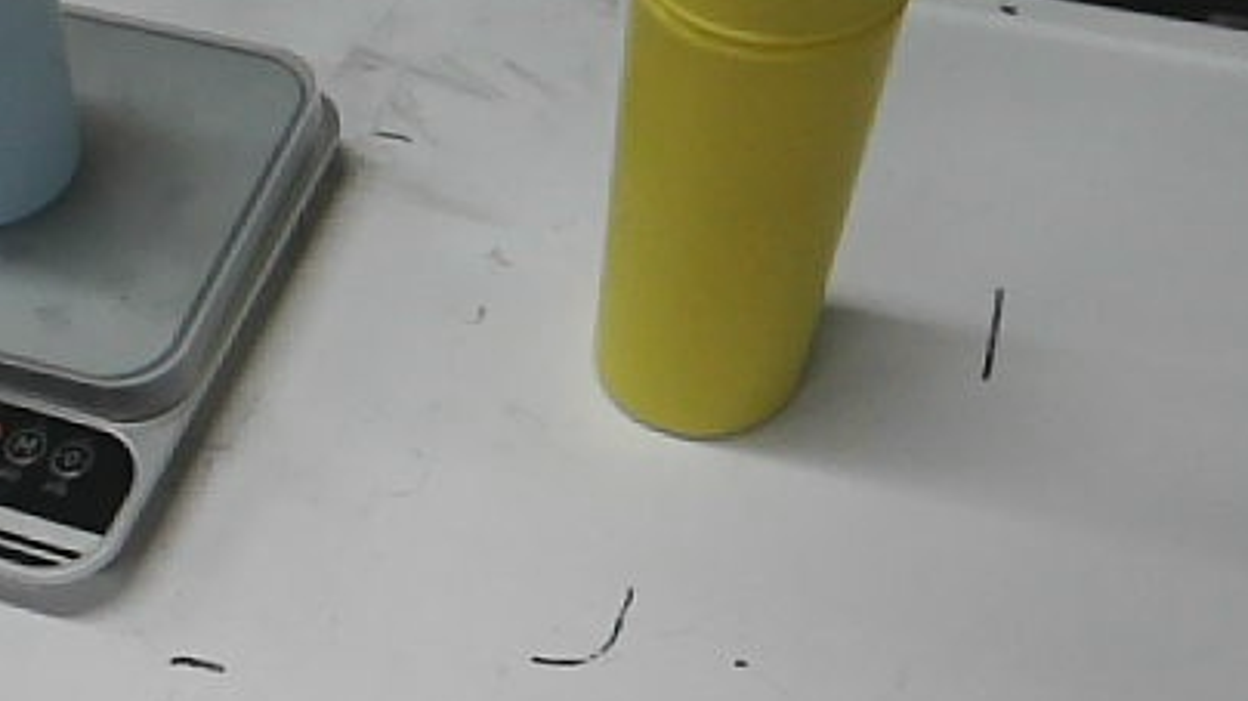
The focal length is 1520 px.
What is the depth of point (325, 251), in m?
0.500
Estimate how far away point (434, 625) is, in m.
0.422
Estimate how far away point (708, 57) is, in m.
0.338
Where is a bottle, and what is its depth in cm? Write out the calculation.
Position in the image: (742, 134)
Opposite edges: (626, 61), (865, 144)
Apparent size = √((865 - 626)² + (144 - 61)²) = 253 px
True size ≈ 6.1 cm
Distance from the camera = focal length · true size / apparent size = 1520 · 6.1 / 253 = 36.6 cm
